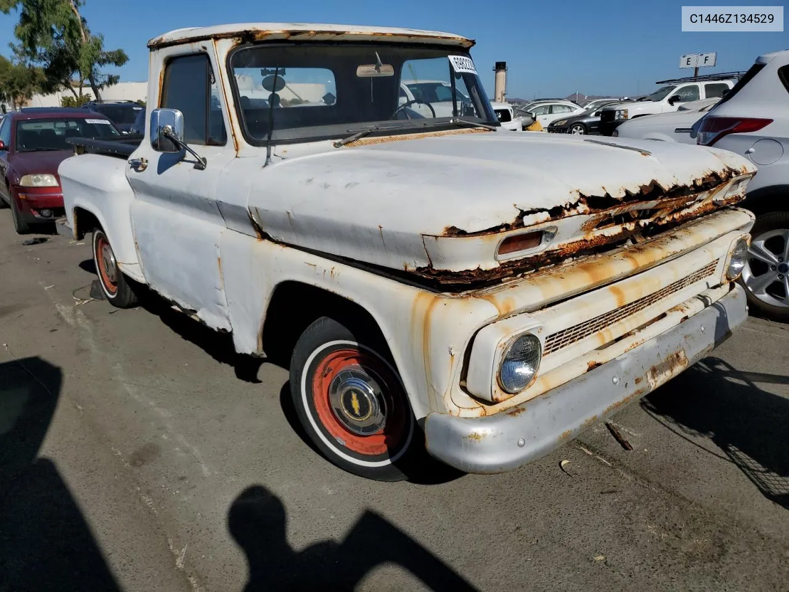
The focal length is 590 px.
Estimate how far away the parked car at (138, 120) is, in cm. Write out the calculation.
Opposite edges: (143, 107), (140, 135)
Actual size ≈ 37.2 cm
Apparent size = sqrt((143 - 140)^2 + (135 - 107)^2) = 28 px
Distance = focal length * actual size / apparent size = 590 * 37.2 / 28 = 783.9 cm
